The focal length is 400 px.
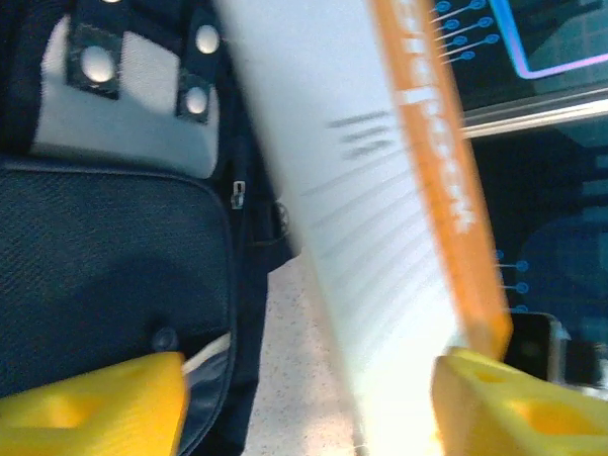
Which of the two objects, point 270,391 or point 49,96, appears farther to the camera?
point 270,391

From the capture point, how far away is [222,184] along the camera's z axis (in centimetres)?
26.0

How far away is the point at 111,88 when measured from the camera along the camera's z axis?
18.1cm

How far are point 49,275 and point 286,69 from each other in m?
0.132

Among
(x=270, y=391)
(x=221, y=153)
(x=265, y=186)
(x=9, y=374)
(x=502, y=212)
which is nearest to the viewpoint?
(x=9, y=374)

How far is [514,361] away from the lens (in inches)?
8.44

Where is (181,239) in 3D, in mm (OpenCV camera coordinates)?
(-67, 6, 215)

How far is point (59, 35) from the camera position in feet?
0.532

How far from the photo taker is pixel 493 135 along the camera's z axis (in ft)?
2.400

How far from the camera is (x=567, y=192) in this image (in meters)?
0.638

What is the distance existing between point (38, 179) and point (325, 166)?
0.400 ft

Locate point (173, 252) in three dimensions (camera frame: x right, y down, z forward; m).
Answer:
(-0.070, 0.013, 0.211)

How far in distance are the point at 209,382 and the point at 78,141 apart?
15.1cm

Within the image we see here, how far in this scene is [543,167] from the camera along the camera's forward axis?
66.7 centimetres

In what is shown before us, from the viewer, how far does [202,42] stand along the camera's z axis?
0.741 feet

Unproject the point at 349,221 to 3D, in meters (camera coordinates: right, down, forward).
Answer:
(0.013, -0.002, 0.115)

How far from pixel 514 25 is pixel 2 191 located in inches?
24.37

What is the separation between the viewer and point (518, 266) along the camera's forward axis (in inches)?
25.82

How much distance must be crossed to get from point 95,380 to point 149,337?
0.134 meters

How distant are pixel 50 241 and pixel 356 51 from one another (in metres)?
0.142

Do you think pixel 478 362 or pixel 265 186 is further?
pixel 265 186

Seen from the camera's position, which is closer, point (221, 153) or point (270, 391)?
point (221, 153)

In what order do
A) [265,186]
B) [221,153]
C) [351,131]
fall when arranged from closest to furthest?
[351,131], [221,153], [265,186]
